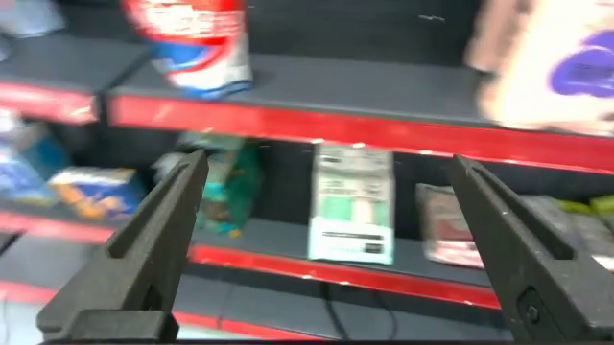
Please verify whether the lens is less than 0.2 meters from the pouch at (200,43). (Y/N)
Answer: N
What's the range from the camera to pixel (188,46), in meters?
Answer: 0.368 meters
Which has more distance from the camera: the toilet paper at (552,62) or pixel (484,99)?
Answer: Pixel (484,99)
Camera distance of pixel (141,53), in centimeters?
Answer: 48.3 centimeters
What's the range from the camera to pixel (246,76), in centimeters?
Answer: 40.9 centimeters
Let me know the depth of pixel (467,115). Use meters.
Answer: 0.381 meters
